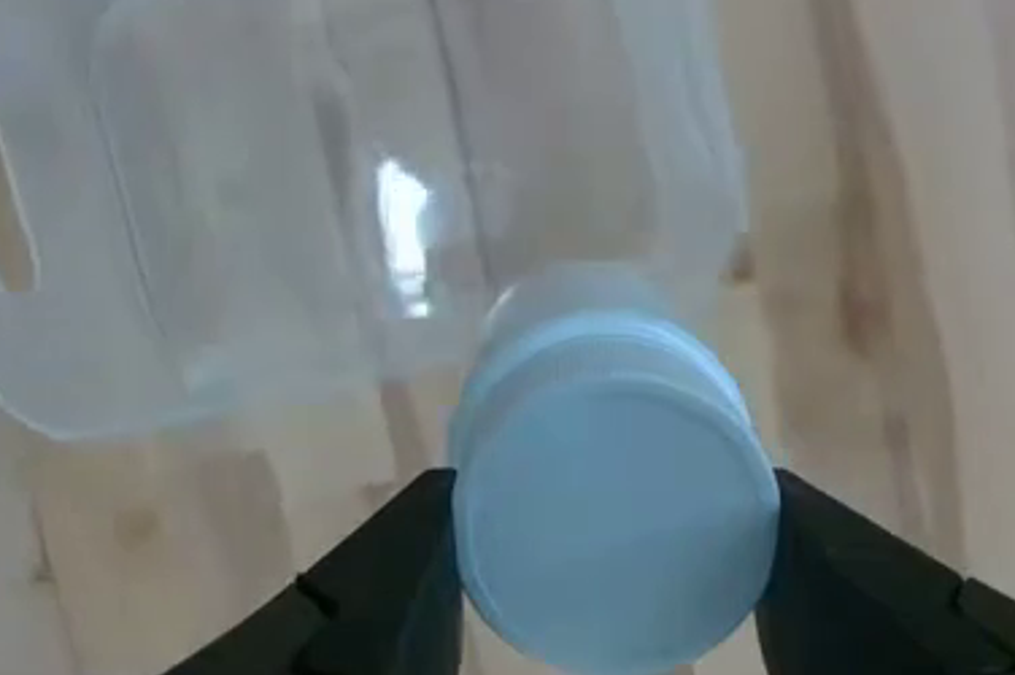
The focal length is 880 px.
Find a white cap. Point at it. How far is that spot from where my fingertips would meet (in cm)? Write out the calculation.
Where the fingertips would meet: at (627, 523), depth ≈ 10.9 cm
White cap: at (614, 484), depth ≈ 9.3 cm
Ahead = object depth − fingertip depth = 9.3 − 10.9 = -1.6 cm
Right of the fingertips ≈ -0.3 cm
Down from the fingertips ≈ -0.7 cm
Distance = √(ahead² + right² + down²) = √((-1.6)² + (-0.3)² + (-0.7)²) = 1.8 cm
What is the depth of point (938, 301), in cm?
29.2
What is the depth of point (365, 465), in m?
0.302
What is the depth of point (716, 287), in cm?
29.2
